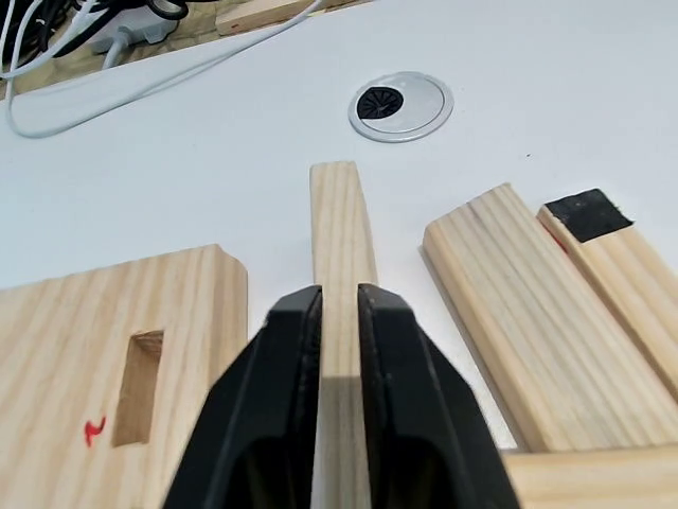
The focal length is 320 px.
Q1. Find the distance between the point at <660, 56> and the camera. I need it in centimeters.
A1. 17.1 cm

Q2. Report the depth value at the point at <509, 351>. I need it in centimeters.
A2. 10.0 cm

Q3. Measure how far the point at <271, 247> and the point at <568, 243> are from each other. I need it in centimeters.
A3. 12.4 cm

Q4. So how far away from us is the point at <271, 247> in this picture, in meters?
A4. 0.156 m

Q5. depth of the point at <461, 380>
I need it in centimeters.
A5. 6.3 cm

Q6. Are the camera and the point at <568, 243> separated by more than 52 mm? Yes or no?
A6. yes

